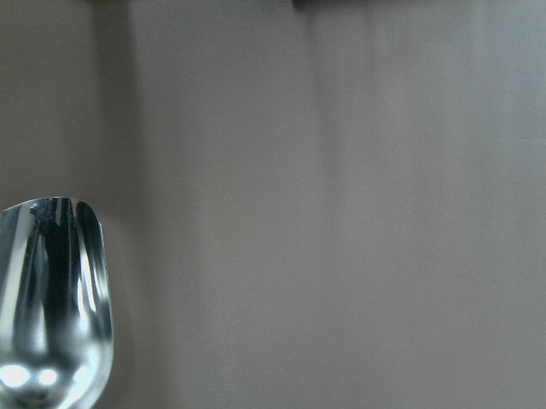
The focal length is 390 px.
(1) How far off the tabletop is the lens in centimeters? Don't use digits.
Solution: twenty-nine centimetres
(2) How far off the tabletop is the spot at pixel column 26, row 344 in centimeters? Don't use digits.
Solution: four centimetres
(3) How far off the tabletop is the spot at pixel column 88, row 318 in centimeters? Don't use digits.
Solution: three centimetres
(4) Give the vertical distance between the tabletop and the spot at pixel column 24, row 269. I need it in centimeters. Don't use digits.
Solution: three centimetres
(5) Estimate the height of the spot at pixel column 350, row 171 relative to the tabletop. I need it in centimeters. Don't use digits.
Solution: zero centimetres
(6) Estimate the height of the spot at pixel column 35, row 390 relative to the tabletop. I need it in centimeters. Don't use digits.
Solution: four centimetres
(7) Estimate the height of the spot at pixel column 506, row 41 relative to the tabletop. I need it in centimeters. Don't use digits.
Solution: zero centimetres
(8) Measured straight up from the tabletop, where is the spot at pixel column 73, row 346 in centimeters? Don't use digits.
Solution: three centimetres
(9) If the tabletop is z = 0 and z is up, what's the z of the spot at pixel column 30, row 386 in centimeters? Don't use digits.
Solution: four centimetres
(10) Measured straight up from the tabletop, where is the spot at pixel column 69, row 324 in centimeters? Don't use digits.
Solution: three centimetres
